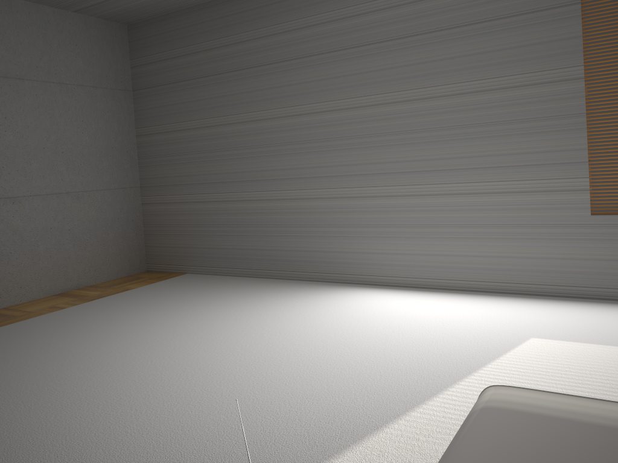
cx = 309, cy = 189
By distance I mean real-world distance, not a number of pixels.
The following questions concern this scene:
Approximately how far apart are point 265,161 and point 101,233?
7.29 ft

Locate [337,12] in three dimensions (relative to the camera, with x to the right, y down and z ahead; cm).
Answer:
(28, -171, 519)

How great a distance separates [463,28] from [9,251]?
485 centimetres

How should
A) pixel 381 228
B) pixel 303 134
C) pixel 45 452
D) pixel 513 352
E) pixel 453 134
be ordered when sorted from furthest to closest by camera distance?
pixel 303 134 → pixel 381 228 → pixel 453 134 → pixel 513 352 → pixel 45 452

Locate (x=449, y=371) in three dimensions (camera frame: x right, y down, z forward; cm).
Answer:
(79, 102, 298)

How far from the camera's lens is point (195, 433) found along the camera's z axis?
8.05 ft

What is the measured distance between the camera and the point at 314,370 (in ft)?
10.2

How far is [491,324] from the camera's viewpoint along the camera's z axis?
3744 millimetres

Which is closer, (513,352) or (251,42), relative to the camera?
(513,352)

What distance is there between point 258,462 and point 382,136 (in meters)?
3.40

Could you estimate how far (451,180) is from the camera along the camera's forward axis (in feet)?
15.5

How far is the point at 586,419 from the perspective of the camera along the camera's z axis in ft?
4.33

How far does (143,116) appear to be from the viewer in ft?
22.0

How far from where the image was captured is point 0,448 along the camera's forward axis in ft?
8.01

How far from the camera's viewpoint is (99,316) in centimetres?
470

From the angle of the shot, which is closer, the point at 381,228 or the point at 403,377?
the point at 403,377

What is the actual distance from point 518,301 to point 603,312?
619mm

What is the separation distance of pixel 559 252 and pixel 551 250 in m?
0.06

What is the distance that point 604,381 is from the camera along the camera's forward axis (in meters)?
2.71

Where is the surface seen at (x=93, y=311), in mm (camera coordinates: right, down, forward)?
(-1982, 1130, 4914)

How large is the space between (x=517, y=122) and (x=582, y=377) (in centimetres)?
224

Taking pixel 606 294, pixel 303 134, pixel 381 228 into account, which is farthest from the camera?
pixel 303 134

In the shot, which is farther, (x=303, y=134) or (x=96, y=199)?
(x=96, y=199)
